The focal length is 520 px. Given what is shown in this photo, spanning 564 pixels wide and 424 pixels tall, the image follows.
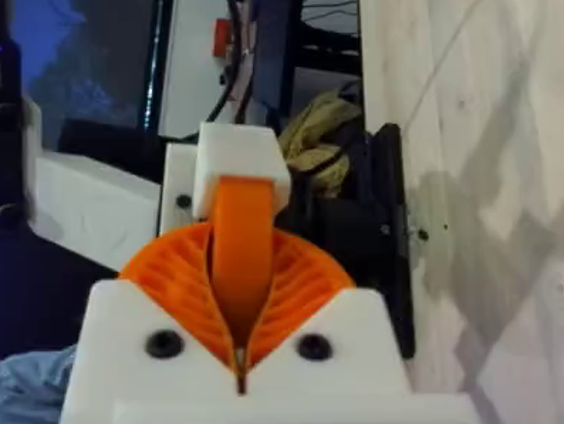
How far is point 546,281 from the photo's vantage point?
28.3cm

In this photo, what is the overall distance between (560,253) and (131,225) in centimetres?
22.2

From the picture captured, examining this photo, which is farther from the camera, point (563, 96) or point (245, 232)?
point (563, 96)

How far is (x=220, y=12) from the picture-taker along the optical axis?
94.12 inches

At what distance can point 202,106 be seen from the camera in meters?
2.261

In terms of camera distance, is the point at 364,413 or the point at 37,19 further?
the point at 37,19

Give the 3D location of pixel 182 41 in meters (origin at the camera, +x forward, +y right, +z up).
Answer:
(2.327, -0.454, 0.777)

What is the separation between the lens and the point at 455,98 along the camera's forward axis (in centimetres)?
38.4

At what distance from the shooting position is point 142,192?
0.917 ft

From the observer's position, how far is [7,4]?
252 millimetres

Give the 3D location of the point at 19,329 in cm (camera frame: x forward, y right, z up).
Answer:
(167.9, -88.5, -39.7)

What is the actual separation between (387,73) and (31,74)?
213.2 cm

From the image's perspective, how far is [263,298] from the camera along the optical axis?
0.166m

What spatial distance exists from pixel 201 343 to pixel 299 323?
0.100 feet

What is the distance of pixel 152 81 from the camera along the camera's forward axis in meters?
2.281

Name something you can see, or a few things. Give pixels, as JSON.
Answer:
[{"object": "white holder", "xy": [235, 154]}]

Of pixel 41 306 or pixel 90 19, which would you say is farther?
pixel 90 19

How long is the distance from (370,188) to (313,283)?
31.8 centimetres
